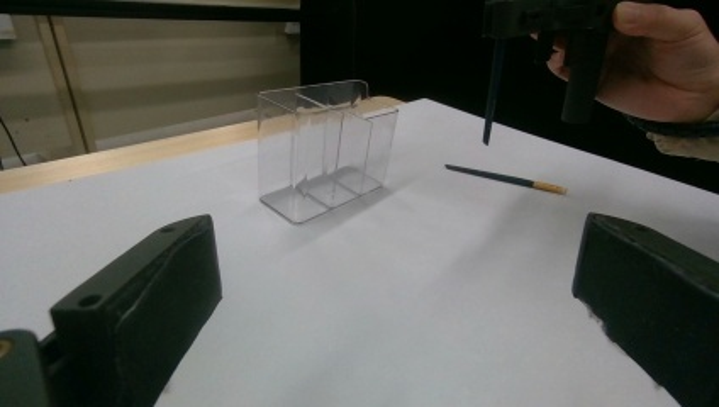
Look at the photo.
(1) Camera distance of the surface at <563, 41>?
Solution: 0.299 metres.
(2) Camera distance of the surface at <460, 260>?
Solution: 0.311 metres.
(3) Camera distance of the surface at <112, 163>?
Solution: 0.408 metres.
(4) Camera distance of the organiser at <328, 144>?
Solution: 0.305 metres.
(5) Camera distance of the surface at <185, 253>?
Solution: 0.074 metres.
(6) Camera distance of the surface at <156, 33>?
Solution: 1.320 metres.
